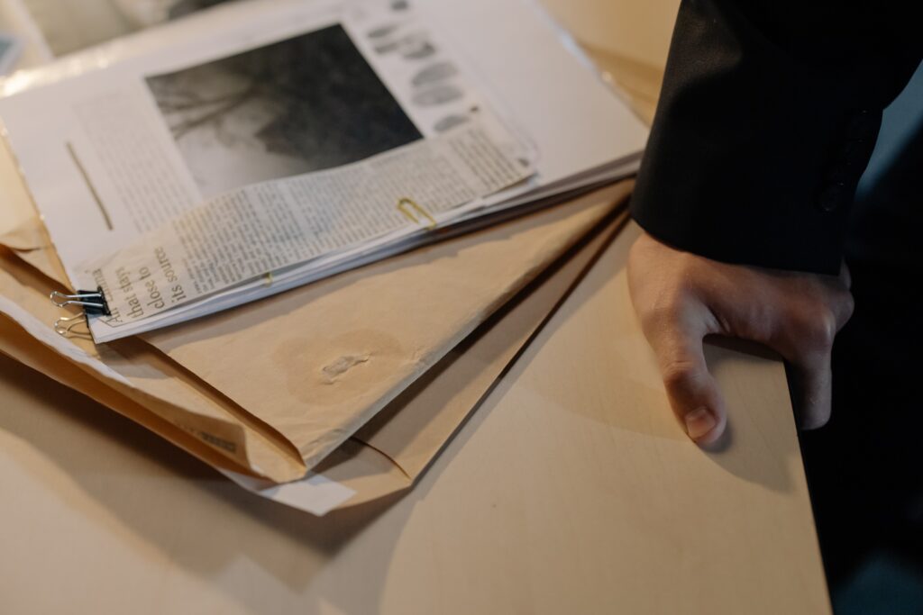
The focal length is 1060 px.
Operator: From where this photo was taken, how far away is the black and white photograph at (279,112) in inches? Tell me briefly.
Robot: The black and white photograph at (279,112) sits about 24.3 inches away.
Operator: The black and white photograph at (279,112) length in inches? Tell me briefly.
Robot: I'd say 5.3 inches.
